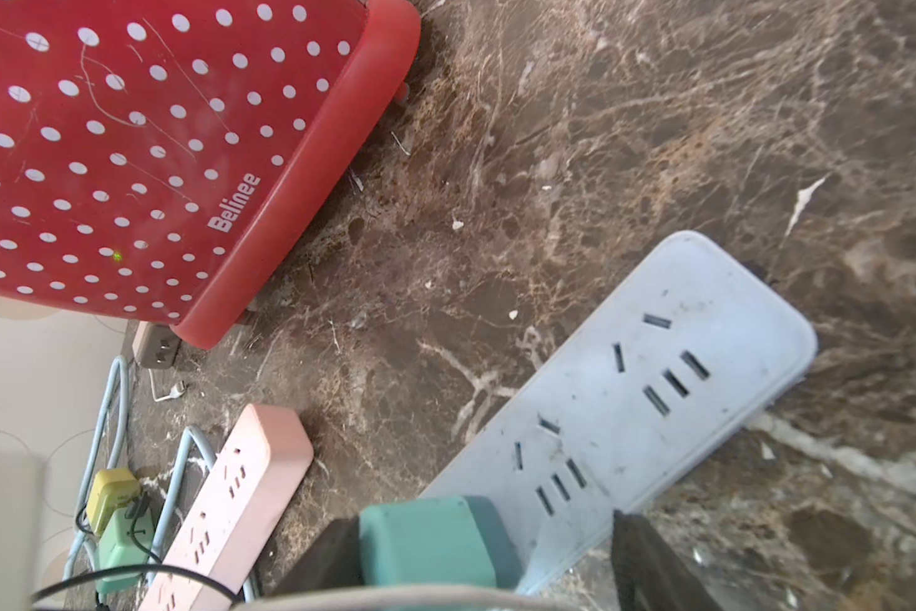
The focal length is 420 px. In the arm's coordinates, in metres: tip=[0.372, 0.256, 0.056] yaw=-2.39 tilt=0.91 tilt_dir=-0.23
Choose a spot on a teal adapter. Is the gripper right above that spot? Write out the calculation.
Teal adapter: at (430, 545)
Where the gripper would land: (555, 515)
Error right in the image ≈ -0.018 m
Error up in the image ≈ -0.004 m
Image right, in the arm's axes = (cos(yaw), sin(yaw)) = (cos(-2.39), sin(-2.39)) = (-0.731, -0.683)
Image up, in the arm's axes = (-sin(yaw), cos(yaw)) = (0.683, -0.731)
Move = error right · image right + error up · image up = -0.018 · (-0.731, -0.683) + (-0.004) · (0.683, -0.731) = (0.010, 0.015) m
Goal = tip + move = (0.372, 0.256) + (0.010, 0.015) = (0.382, 0.271) m
Distance to move = √(0.010² + 0.015²) = 0.018 m
Lined up (within 0.02 m)? 0.018 < 0.02, so yes
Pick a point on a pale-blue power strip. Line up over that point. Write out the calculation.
Pale-blue power strip: at (636, 382)
Where the gripper would land: (555, 515)
Error right in the image ≈ 0.026 m
Error up in the image ≈ 0.033 m
Image right, in the arm's axes = (cos(yaw), sin(yaw)) = (cos(-2.39), sin(-2.39)) = (-0.731, -0.683)
Image up, in the arm's axes = (-sin(yaw), cos(yaw)) = (0.683, -0.731)
Move = error right · image right + error up · image up = 0.026 · (-0.731, -0.683) + 0.033 · (0.683, -0.731) = (0.004, -0.042) m
Goal = tip + move = (0.372, 0.256) + (0.004, -0.042) = (0.376, 0.214) m
Distance to move = √(0.004² + (-0.042)²) = 0.042 m
Lined up to begin with (within 0.02 m)? 0.042 ≥ 0.02, so no
